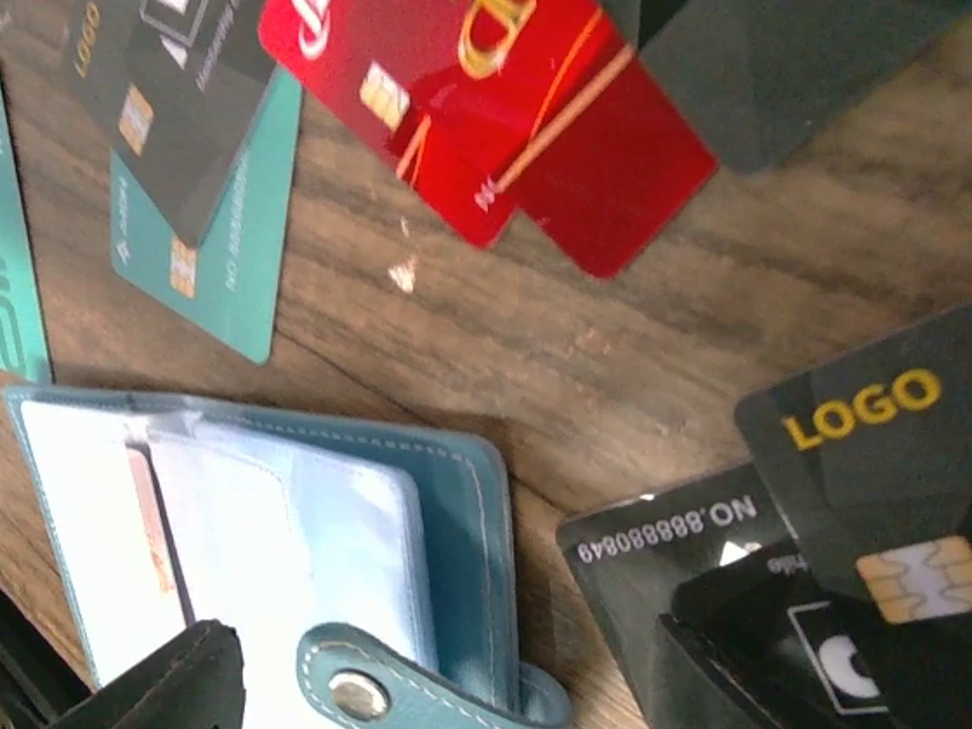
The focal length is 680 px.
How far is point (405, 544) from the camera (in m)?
0.107
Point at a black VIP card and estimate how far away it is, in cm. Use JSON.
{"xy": [172, 73], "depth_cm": 12.5}
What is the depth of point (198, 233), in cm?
13.4
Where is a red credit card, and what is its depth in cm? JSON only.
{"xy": [544, 96], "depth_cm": 8.4}
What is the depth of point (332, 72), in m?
0.102
